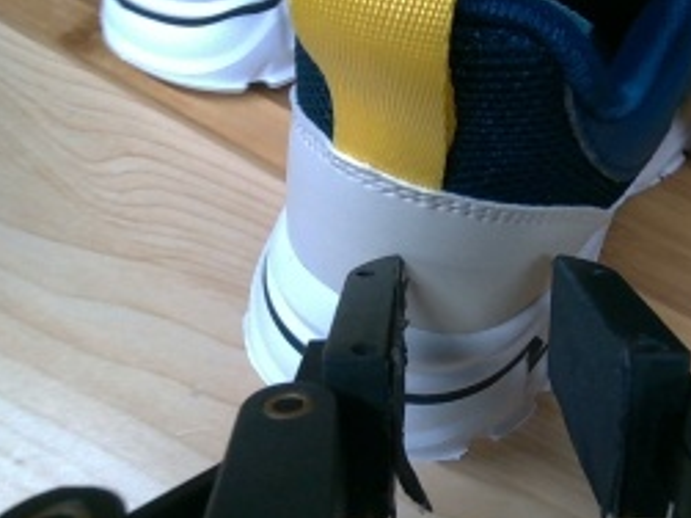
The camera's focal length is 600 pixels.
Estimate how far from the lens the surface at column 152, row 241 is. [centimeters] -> around 20.5 cm
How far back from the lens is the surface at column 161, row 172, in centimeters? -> around 21.9 cm
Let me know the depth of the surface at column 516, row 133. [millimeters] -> around 98 mm
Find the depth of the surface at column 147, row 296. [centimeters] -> around 19.6 cm
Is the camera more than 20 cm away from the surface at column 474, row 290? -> no
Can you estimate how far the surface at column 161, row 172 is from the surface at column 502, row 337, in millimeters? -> around 146 mm
